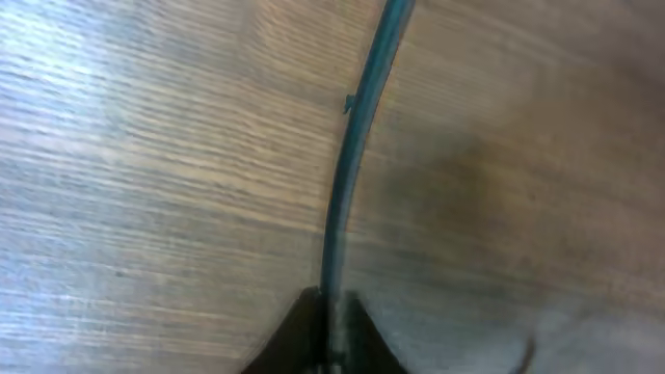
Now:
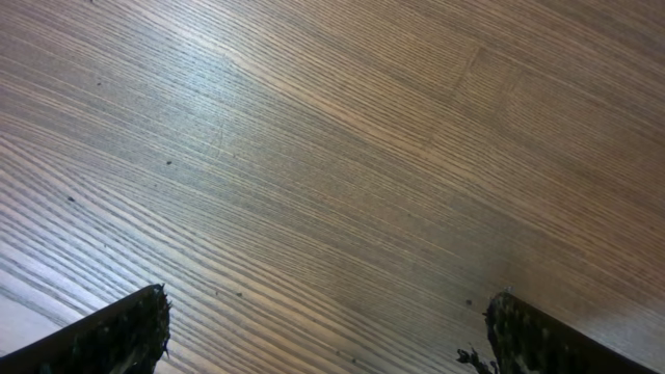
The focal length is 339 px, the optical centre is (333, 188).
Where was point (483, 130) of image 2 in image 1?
[223, 84]
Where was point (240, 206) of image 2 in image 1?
out of view
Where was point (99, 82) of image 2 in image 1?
out of view
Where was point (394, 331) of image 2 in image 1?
out of view
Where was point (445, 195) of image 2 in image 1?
[180, 223]
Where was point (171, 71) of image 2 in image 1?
out of view
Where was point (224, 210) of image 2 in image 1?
out of view
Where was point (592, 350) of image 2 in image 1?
on the gripper
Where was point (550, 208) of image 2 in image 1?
[377, 201]
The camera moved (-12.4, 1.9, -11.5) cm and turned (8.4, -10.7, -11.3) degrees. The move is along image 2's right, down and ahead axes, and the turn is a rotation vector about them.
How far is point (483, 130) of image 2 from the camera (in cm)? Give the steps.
Match in image 1: (223, 84)
Lens distortion: small
Without the rotation = (223, 84) rotated by (-8.4, 10.7, 11.3) degrees = (308, 127)
Shift in x = 308 - 483 = -175 px
Pixels from centre = 308 - 333 = -25 px
Depth = (focal length * move right - pixels from centre * move ahead) / shift = (339 * (-12.4) - (-25) * (-11.5)) / (-175) = (-4203.6 - 287.5) / (-175) = -4491.1 / (-175) = 25.7 cm
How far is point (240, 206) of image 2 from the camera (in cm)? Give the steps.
Match in image 1: out of view, so can't triangulate
Estimated depth ~ 25.3 cm
